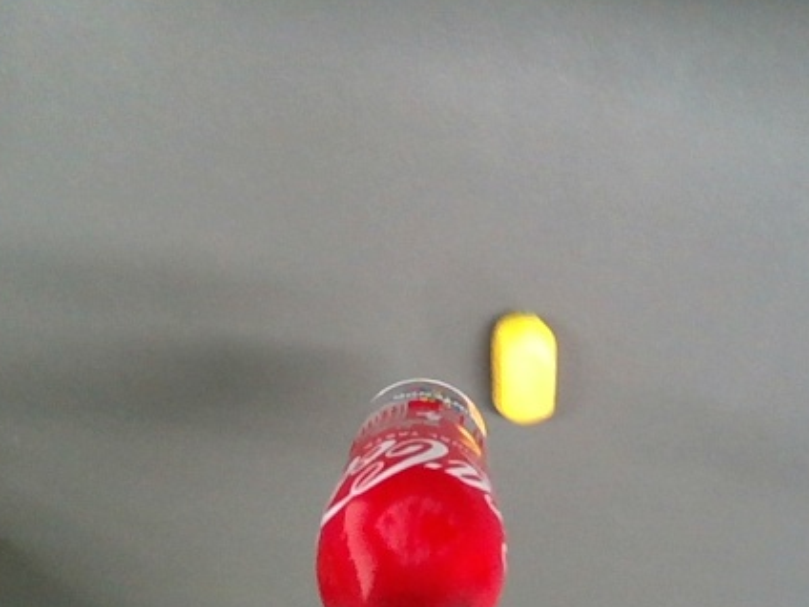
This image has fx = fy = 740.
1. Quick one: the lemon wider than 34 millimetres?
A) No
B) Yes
B
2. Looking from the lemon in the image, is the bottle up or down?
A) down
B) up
A
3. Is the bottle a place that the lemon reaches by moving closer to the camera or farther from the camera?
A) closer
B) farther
A
